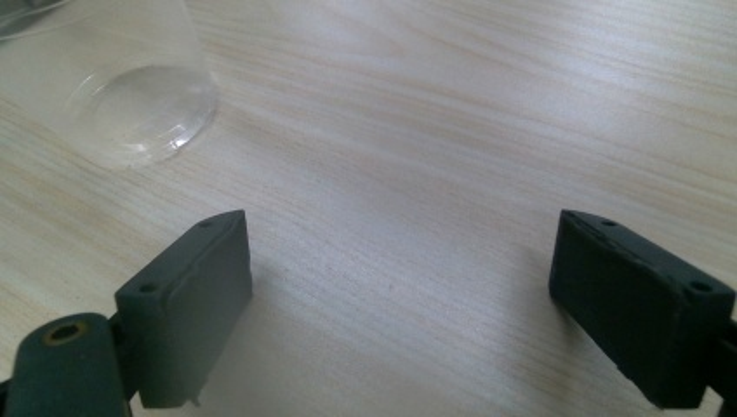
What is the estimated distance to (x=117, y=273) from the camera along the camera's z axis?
104 mm

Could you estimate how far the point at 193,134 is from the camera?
126 millimetres

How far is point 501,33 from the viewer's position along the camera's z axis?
152 millimetres

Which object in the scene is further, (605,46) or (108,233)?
(605,46)

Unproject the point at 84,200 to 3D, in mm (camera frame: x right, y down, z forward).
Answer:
(-87, -2, 115)

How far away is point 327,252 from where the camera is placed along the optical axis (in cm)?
10.7

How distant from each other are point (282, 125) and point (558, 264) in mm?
94

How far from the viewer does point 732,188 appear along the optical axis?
11.6cm

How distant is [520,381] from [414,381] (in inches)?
1.00

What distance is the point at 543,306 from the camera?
0.325 feet

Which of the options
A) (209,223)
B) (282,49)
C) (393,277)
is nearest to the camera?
(209,223)

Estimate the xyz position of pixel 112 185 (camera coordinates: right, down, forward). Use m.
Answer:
(-0.080, -0.007, 0.118)

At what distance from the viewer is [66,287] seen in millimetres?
102

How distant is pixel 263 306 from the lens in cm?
10.0

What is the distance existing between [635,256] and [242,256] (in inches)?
3.03

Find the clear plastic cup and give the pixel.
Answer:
(131,86)

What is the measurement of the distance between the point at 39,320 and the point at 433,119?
0.128 m

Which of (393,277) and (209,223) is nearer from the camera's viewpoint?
(209,223)
